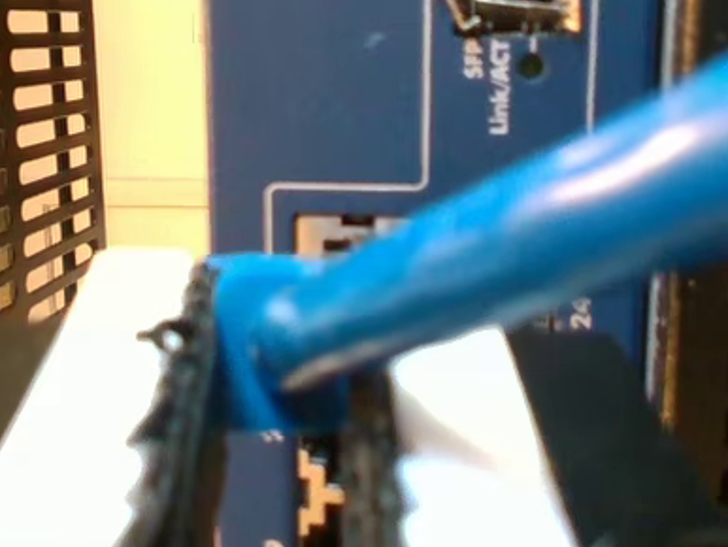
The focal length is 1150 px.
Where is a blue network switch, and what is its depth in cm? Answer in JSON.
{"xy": [353, 110], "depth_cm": 11.2}
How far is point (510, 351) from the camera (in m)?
0.092
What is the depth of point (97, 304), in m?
0.099
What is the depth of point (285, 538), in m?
0.124
